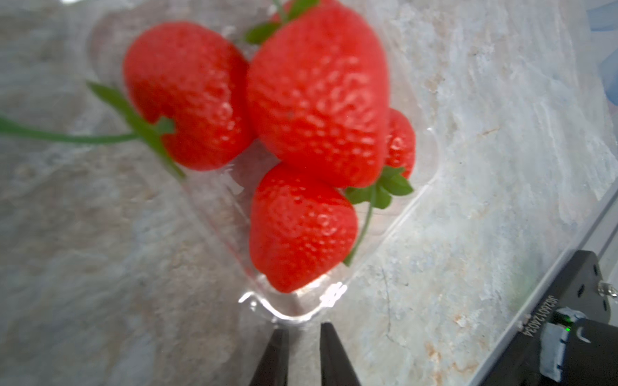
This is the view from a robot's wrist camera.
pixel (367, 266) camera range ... 12.5cm.
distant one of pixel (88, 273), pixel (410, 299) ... Pixel (410, 299).
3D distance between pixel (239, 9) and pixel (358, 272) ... 13.0cm.
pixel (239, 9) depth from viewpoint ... 10.5cm.
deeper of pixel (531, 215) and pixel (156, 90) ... Pixel (531, 215).
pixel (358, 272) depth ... 12.3cm.
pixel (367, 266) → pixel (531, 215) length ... 17.5cm.
